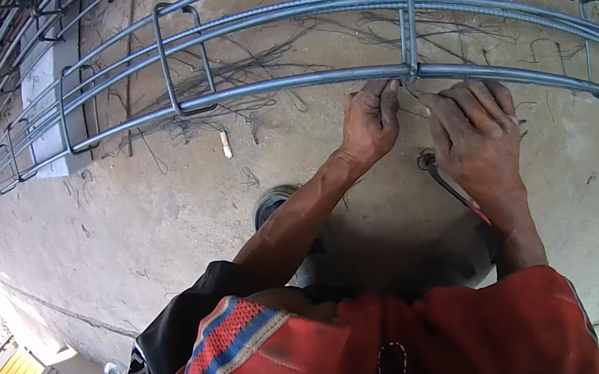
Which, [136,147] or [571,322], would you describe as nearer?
[571,322]

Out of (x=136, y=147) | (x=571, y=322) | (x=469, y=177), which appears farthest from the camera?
(x=136, y=147)

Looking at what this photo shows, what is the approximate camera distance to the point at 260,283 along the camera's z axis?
1.042 feet

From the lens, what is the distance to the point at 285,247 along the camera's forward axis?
0.322 m

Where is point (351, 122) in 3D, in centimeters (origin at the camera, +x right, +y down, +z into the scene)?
(5.6, -7.2, 30.6)

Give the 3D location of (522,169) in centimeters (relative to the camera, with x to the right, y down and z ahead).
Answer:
(34.7, -3.9, 35.1)

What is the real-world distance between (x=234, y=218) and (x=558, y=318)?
0.474 m

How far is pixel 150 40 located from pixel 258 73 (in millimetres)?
214

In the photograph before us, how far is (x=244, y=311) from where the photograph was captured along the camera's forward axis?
11.2 centimetres

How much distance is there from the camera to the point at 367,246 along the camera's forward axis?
44.3 cm

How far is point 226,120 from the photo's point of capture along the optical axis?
0.427 m

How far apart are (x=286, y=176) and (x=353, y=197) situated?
0.354ft

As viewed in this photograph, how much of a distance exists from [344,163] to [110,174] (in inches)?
19.54

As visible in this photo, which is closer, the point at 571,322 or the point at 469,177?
the point at 571,322

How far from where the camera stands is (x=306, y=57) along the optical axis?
374 millimetres

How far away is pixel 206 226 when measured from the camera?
0.514 m

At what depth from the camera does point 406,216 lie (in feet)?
1.421

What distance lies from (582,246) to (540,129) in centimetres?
28.3

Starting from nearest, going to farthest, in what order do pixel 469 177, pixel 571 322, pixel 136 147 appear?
pixel 571 322, pixel 469 177, pixel 136 147

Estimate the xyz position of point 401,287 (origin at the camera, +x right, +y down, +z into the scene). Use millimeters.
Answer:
(154, 150, 395)

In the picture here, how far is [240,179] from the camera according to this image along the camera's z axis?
462mm

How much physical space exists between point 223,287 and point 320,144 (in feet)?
0.790
